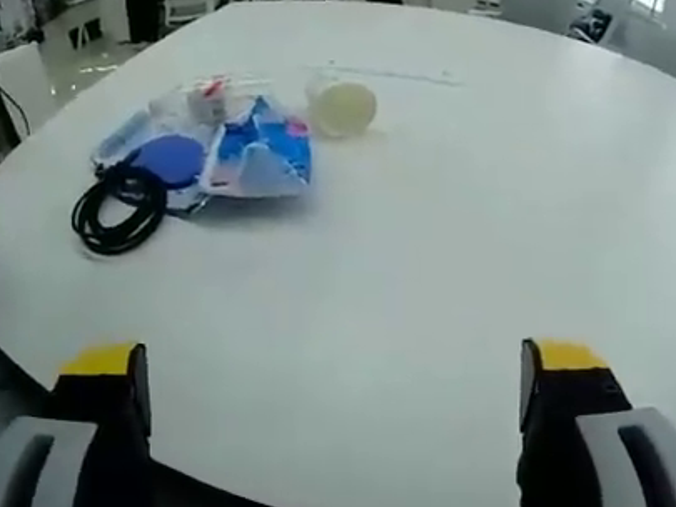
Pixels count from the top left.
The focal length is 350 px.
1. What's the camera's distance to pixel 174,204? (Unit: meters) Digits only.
0.31
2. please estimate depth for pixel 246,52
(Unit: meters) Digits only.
0.59
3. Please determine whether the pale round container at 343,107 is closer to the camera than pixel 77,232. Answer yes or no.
No
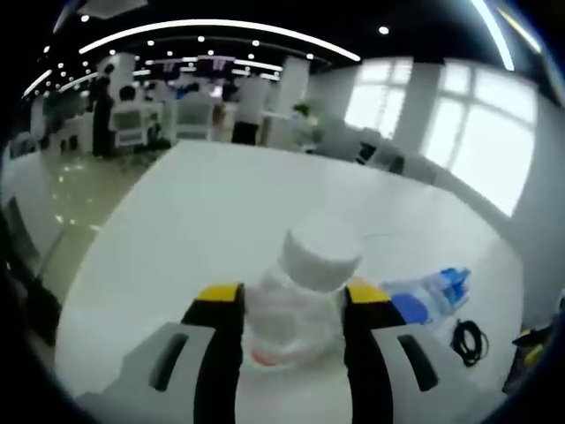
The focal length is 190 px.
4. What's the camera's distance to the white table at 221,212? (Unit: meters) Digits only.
0.35
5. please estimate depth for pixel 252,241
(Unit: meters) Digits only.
0.30
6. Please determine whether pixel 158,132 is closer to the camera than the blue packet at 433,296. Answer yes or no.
No
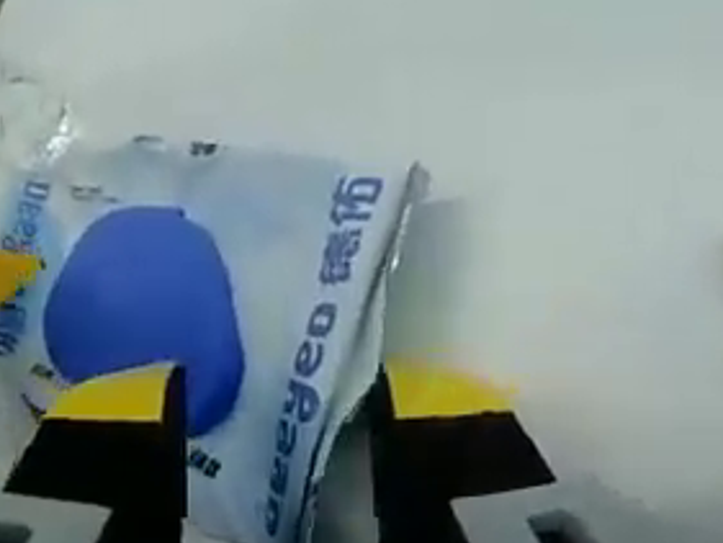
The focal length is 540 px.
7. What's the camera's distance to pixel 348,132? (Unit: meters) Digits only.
0.16
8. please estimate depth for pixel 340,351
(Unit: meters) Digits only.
0.12
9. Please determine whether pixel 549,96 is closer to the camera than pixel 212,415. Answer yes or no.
Yes
